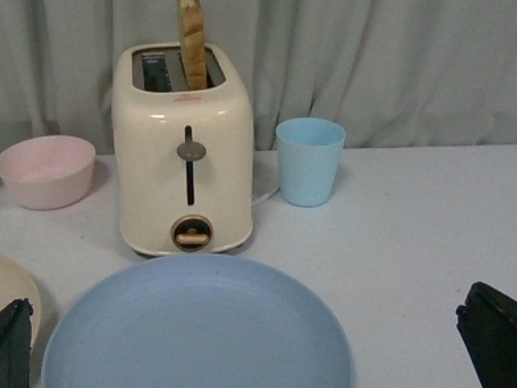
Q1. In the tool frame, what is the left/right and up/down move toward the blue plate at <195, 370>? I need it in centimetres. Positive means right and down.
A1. 0.1, 25.4

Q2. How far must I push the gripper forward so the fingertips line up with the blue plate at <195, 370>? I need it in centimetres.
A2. 20.1

